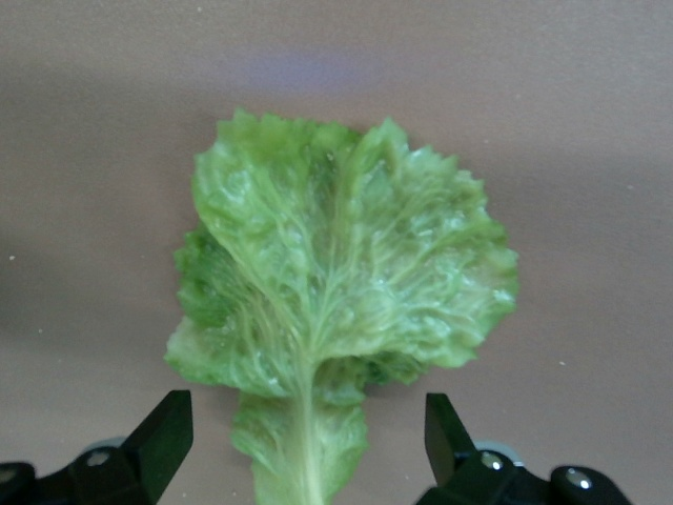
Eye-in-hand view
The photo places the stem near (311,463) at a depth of 15 cm.
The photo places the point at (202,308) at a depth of 15 cm.
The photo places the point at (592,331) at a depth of 16 cm.
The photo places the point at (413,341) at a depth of 14 cm.
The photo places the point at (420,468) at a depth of 19 cm.
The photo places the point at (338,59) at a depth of 12 cm.
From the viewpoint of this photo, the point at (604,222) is 14 cm away.
